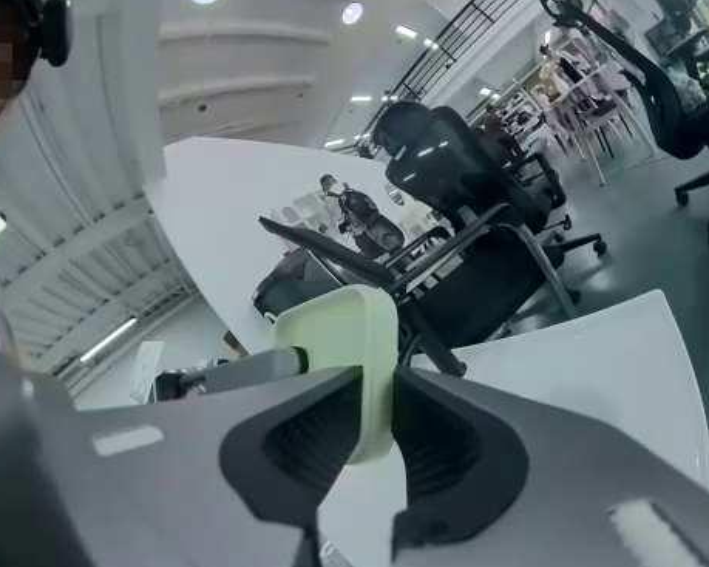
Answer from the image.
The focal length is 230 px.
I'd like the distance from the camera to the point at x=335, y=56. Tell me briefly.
It's 464 cm away.
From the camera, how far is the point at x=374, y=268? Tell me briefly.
Roughly 52 cm.
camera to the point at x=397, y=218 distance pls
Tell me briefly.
Close to 388 cm.
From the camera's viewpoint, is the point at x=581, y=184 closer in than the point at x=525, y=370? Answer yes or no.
No
